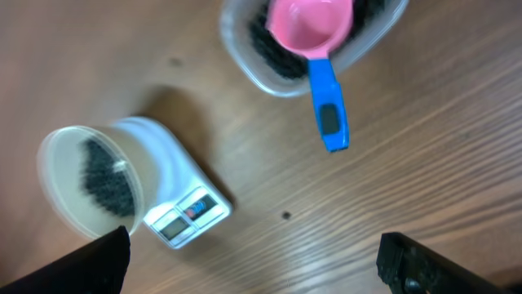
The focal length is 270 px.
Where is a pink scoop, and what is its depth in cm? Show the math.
Pixel: (308, 25)
Edges: (268, 29), (350, 29)
Span in pixels = 350 - 268 = 82 px
True span ≈ 7.4 cm
Distance = focal length × true span / span in pixels = 270 × 7.4 / 82 = 24.4 cm
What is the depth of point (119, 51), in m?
0.394
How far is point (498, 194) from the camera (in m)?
0.286
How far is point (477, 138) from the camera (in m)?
0.276
